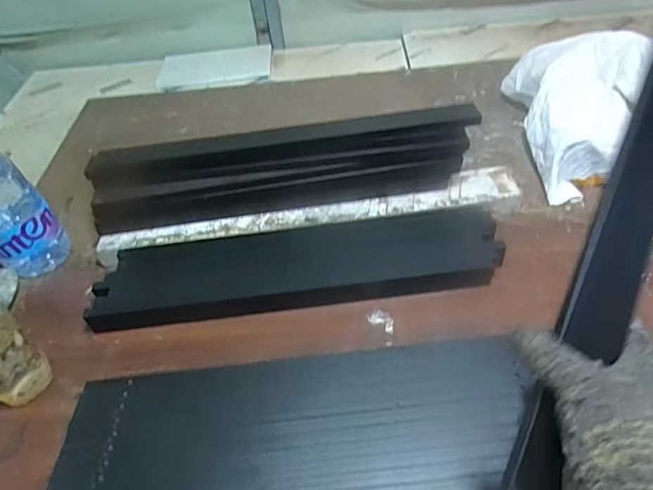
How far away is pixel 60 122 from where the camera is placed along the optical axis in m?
1.070

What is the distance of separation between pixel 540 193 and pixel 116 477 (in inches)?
27.93

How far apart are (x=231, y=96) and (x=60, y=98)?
416mm

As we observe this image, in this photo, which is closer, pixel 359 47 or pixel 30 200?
pixel 30 200

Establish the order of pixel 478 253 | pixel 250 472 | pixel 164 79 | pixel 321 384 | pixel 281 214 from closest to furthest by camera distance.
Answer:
pixel 250 472 < pixel 321 384 < pixel 478 253 < pixel 281 214 < pixel 164 79

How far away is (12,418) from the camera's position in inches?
22.93

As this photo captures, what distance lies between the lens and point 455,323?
0.620m

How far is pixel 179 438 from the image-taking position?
19.86 inches

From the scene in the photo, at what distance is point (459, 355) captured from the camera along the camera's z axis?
1.737ft

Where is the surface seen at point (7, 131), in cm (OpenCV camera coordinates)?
(-68.1, -24.3, 100.9)

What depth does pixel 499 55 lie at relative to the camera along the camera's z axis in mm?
1097

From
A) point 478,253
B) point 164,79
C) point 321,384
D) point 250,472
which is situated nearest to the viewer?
point 250,472

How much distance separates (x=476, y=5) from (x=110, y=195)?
1.054m

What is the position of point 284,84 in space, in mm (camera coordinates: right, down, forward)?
(-96, -369, 1083)

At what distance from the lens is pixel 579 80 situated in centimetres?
80.3

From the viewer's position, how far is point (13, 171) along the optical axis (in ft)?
2.147

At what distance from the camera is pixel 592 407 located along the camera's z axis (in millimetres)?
264

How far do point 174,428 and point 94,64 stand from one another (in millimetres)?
1022

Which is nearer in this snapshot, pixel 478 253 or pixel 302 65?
pixel 478 253

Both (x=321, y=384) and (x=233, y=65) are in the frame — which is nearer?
(x=321, y=384)

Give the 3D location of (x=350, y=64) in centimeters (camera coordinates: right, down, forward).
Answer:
(5.9, -43.5, 113.9)

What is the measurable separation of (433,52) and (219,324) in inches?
35.26

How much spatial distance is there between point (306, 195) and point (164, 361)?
12.84 inches
